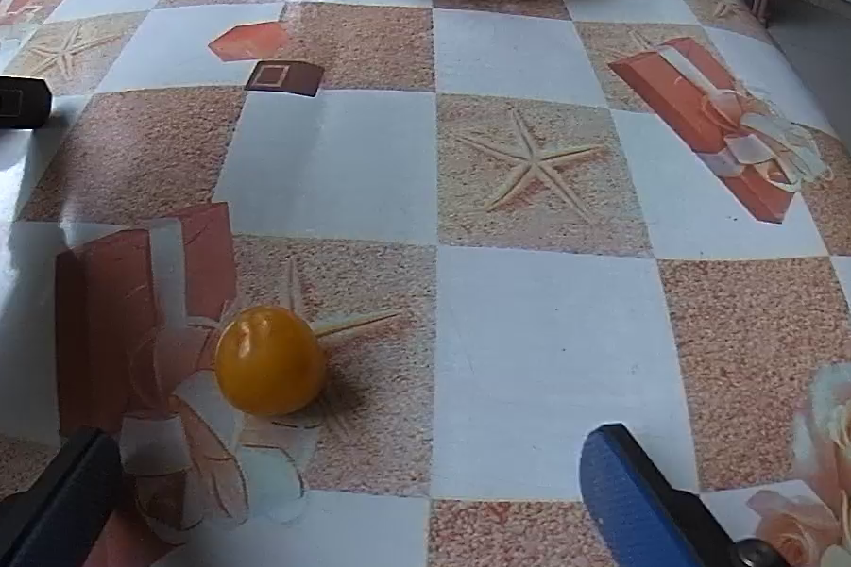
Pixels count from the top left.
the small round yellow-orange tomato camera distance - 112 millimeters
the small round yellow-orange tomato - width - 24 millimeters
